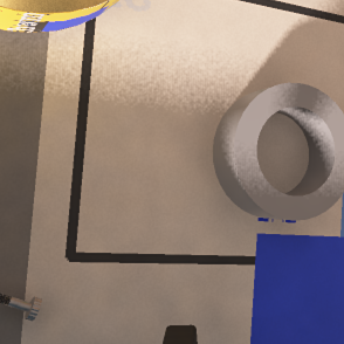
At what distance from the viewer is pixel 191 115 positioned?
0.242 m

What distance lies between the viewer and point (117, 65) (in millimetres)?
234

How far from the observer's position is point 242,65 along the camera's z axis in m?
0.249

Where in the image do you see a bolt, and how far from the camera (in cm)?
[13, 302], 21.7 cm

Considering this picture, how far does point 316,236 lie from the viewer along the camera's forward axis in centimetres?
25.8

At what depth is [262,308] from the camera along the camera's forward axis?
250mm

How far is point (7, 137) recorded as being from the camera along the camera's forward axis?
22.3 cm

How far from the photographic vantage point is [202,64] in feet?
0.802

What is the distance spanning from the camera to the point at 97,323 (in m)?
0.230
